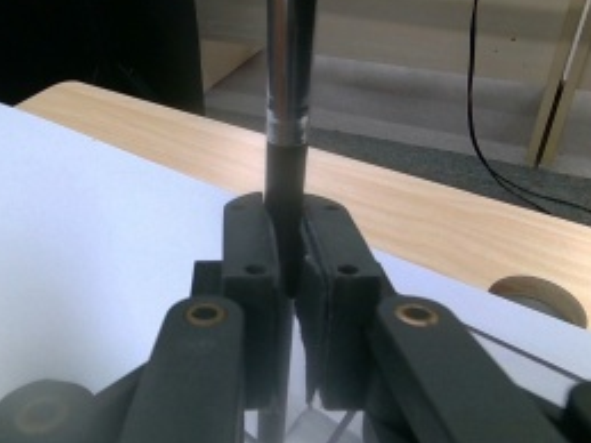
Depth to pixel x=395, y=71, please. 1.6 m
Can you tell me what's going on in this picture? A dark two-fingered gripper holds an upright rod, shiny at the top and dark lower down, above a white surface on a light wooden table.
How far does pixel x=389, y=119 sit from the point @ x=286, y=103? 1.6 m
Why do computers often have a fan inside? The fan moves air over hot parts such as the processor to keep them from overheating.
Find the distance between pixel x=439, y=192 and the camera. 0.4 m
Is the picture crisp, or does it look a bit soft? A bit soft and grainy
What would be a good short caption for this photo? Robot gripper holding a rod upright
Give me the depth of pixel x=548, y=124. 1.4 m
